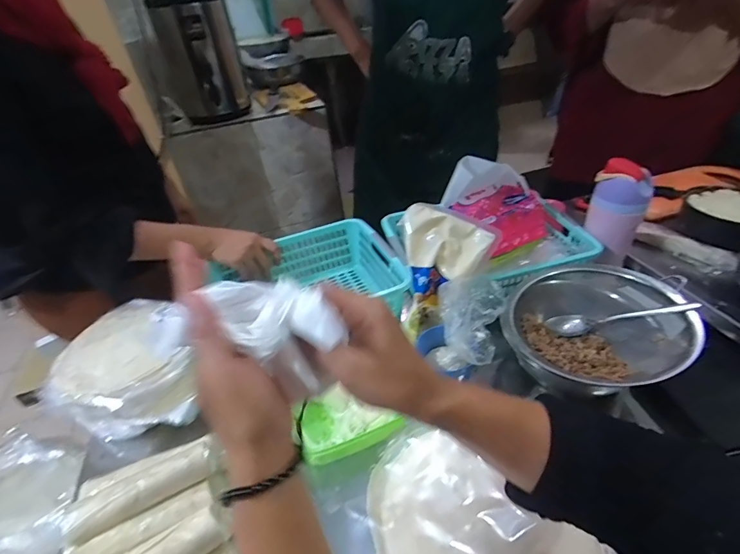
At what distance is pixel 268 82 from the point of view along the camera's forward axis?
1441 millimetres

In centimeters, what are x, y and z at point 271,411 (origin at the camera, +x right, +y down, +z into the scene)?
(-5.9, 8.1, 23.3)

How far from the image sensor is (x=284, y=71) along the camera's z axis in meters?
1.560

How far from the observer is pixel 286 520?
0.230 metres

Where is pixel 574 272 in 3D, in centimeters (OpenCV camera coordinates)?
(30.5, -0.6, 58.1)

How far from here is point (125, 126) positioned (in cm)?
63.0

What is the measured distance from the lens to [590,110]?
0.957 meters

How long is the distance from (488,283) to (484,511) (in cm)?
25.4

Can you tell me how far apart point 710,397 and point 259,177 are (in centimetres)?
125.4

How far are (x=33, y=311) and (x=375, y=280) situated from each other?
601 mm

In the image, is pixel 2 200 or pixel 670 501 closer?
pixel 670 501

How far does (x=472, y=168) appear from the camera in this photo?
2.017ft

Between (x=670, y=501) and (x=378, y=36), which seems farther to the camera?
(x=378, y=36)

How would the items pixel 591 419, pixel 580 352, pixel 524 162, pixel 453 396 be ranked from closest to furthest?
pixel 453 396, pixel 591 419, pixel 580 352, pixel 524 162

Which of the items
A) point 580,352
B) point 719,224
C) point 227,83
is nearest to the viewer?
point 580,352

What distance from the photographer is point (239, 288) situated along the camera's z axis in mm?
245

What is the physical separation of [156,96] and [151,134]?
180 millimetres

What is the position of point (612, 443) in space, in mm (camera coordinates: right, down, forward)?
(191, 131, 308)

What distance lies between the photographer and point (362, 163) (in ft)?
3.429

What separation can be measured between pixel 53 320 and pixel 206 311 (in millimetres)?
662

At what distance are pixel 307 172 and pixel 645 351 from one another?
3.859 ft

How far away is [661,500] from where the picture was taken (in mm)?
294

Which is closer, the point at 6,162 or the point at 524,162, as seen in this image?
the point at 6,162
